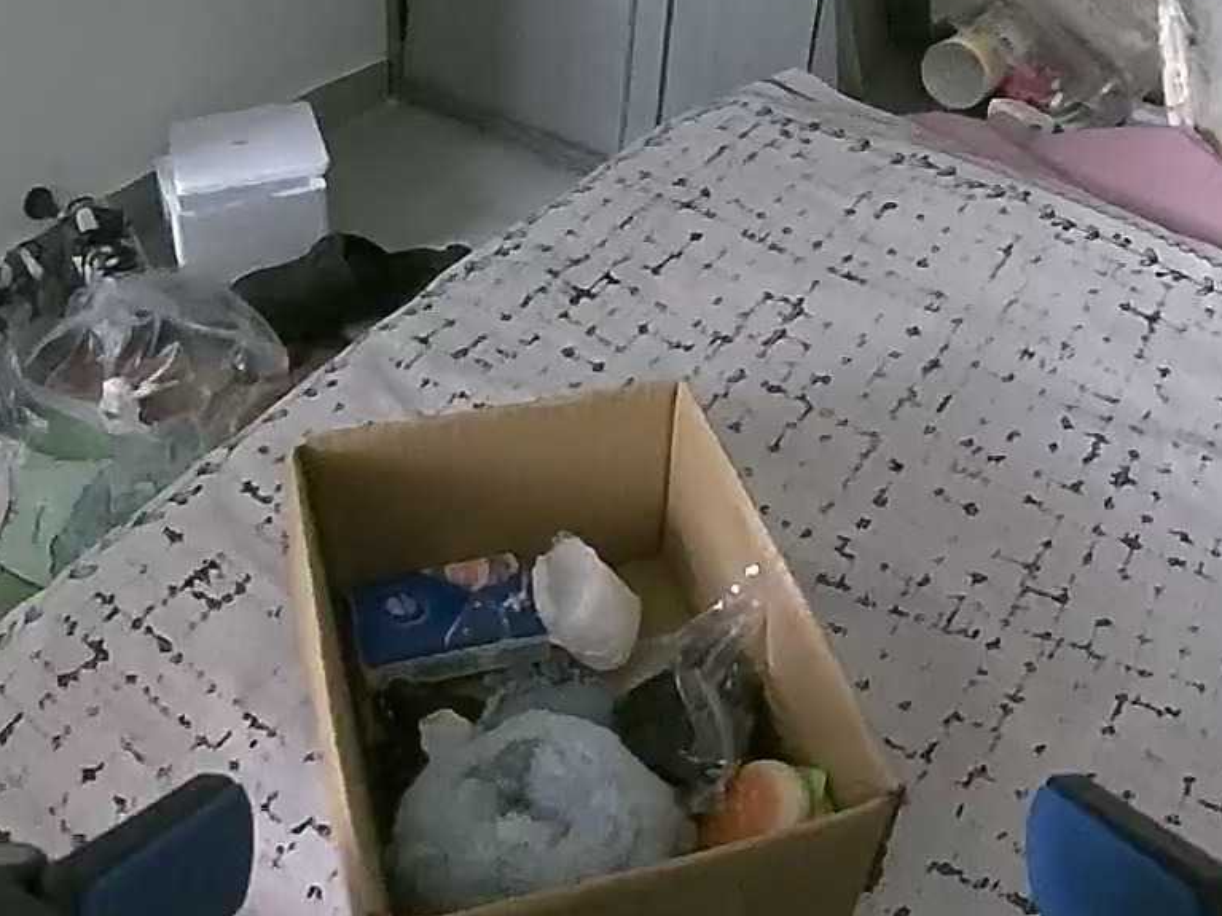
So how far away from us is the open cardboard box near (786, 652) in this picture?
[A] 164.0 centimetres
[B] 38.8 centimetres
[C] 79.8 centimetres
B
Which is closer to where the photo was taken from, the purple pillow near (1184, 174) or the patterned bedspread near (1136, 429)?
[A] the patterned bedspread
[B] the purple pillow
A
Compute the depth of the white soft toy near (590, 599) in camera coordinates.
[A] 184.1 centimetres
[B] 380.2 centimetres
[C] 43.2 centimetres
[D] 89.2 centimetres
C
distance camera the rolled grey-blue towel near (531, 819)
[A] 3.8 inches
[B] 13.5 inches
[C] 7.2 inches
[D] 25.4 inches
B
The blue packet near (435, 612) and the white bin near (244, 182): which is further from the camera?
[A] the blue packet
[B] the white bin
B
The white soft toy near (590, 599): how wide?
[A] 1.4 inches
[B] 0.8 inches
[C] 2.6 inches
A
